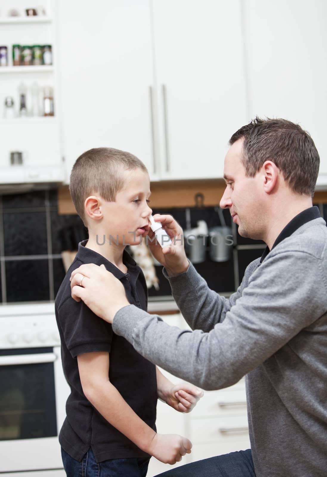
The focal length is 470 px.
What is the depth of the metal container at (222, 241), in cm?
259.4
